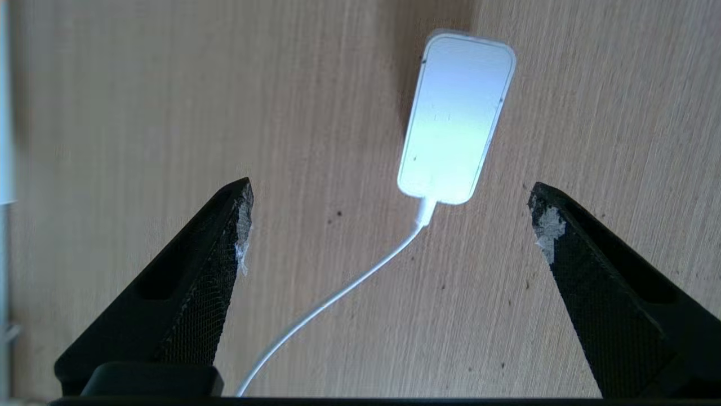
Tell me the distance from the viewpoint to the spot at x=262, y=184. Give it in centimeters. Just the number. 18.3
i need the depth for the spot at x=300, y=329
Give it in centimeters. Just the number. 19.5
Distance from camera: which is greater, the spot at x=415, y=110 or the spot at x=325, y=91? spot at x=325, y=91
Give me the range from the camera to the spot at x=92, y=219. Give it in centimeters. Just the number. 19.6
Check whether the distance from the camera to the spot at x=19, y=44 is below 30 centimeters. yep
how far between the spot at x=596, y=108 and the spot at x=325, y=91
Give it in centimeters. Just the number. 12.3
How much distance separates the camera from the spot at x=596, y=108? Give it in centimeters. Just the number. 16.2
